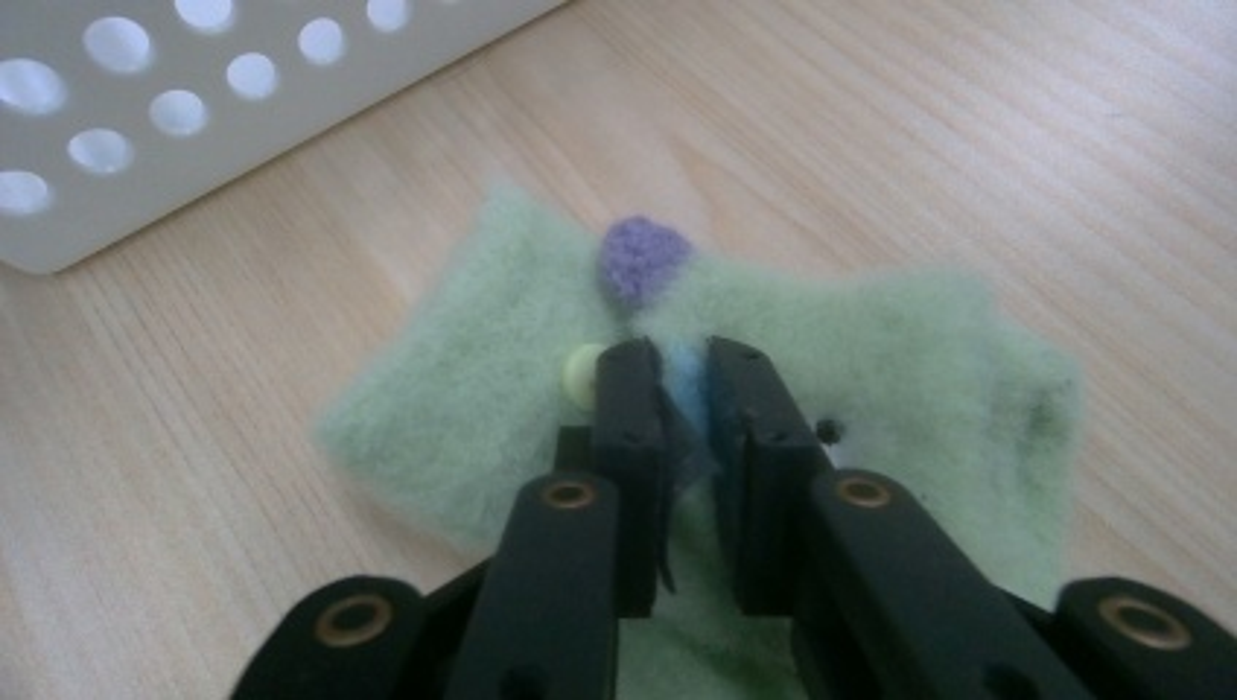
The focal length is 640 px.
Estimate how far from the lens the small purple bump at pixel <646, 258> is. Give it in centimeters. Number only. 10.5
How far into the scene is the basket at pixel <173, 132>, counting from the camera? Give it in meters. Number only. 0.119
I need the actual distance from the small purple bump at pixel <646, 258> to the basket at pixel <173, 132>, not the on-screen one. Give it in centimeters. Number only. 9.4
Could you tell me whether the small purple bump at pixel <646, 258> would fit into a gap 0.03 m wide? Yes
